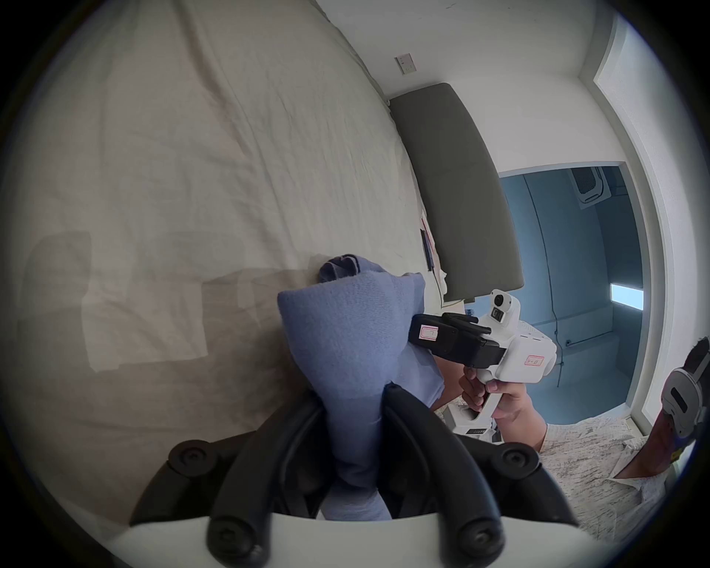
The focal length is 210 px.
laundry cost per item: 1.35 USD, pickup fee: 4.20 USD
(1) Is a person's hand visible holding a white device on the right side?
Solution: Yes, a hand is gripping a white device on the right.
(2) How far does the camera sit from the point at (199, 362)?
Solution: 6.6 cm
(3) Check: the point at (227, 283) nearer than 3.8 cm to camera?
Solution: No
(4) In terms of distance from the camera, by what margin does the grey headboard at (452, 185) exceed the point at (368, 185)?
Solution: 72.8 cm
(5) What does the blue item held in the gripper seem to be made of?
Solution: Knit fabric
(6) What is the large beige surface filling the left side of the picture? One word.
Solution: Bed
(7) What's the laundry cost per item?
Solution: The laundry cost per item is 1.35 USD.
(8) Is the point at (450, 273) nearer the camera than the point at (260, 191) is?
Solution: No
